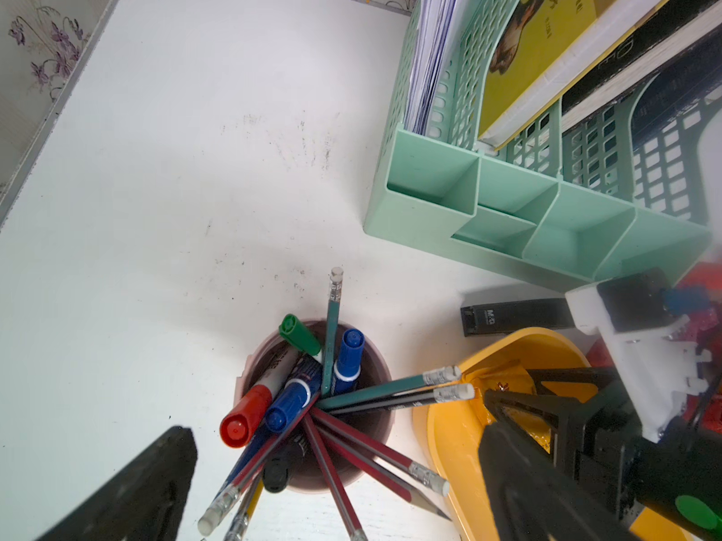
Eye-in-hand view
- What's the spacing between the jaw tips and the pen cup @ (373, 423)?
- around 11.1 centimeters
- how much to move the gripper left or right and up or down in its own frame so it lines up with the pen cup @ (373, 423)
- 2.1 centimeters to the right, 8.4 centimeters down
